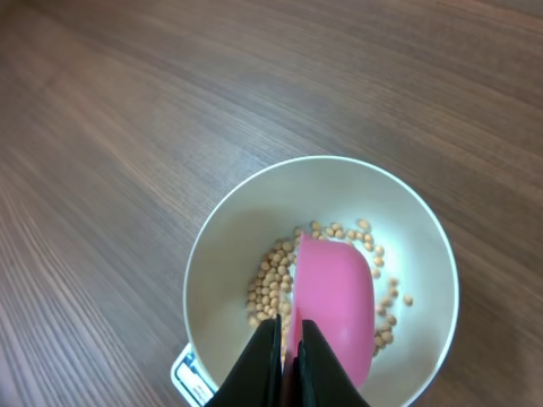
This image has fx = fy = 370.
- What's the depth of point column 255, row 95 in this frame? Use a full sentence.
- In camera coordinates, point column 255, row 95 has a depth of 16.6 inches.
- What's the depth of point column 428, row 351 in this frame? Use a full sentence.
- In camera coordinates, point column 428, row 351 has a depth of 7.9 inches.
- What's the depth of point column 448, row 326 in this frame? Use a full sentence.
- In camera coordinates, point column 448, row 326 has a depth of 7.3 inches.
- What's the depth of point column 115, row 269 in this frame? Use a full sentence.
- In camera coordinates, point column 115, row 269 has a depth of 15.5 inches.
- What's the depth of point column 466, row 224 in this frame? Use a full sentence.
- In camera coordinates, point column 466, row 224 has a depth of 11.7 inches.
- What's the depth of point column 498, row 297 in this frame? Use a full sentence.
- In camera coordinates, point column 498, row 297 has a depth of 10.6 inches.
